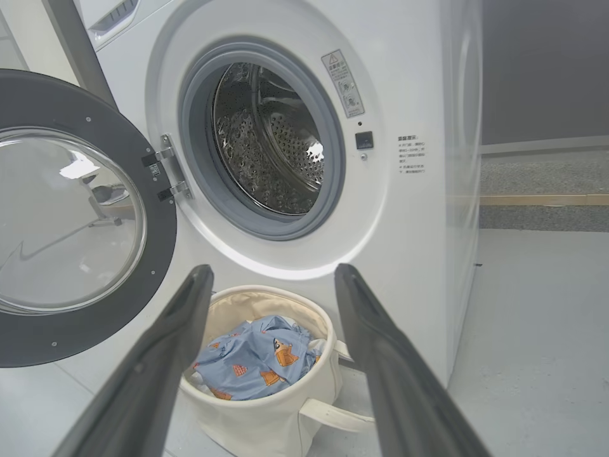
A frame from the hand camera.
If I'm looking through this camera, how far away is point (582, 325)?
652 mm.
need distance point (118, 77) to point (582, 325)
1035 mm.
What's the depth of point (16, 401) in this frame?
727 mm.
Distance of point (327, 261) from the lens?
558 mm.
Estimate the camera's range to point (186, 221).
691 mm.
